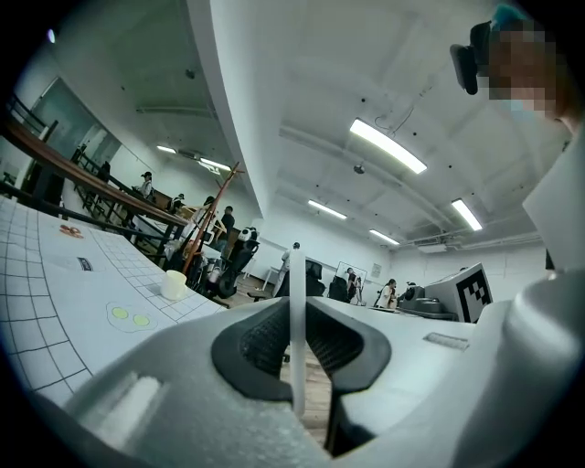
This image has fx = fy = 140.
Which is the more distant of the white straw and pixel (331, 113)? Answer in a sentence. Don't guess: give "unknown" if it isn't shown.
I'd go with pixel (331, 113).
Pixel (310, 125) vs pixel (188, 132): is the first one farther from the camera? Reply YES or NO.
NO
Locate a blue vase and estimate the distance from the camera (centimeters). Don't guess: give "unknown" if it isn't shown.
unknown
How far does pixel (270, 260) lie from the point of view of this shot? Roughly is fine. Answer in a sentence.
I'd estimate 451 centimeters.
